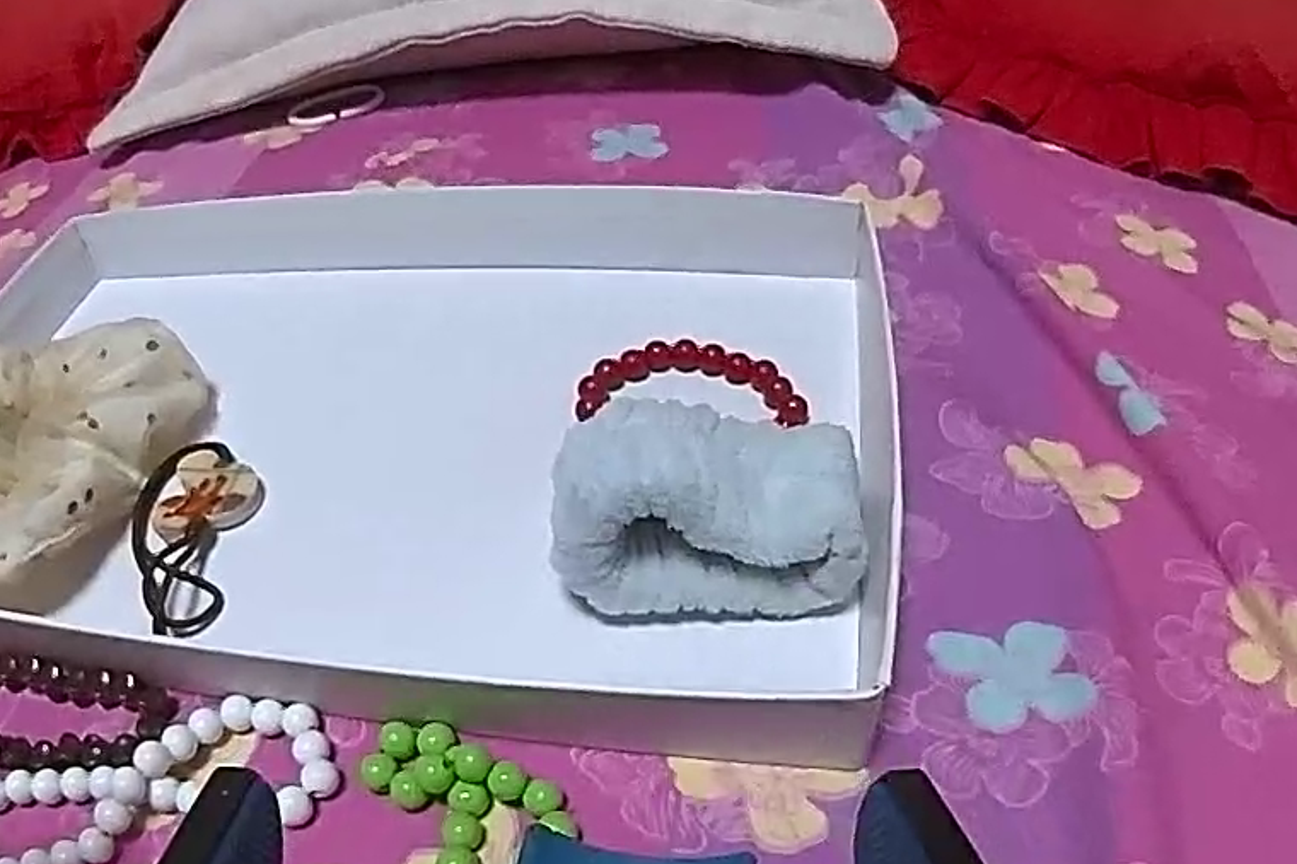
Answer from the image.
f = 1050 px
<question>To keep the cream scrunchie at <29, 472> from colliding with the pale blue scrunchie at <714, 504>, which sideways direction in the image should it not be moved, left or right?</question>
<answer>Right</answer>
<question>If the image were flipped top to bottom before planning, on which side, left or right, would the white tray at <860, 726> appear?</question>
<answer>Right</answer>
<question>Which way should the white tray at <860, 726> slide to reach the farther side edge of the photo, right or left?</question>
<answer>Left</answer>
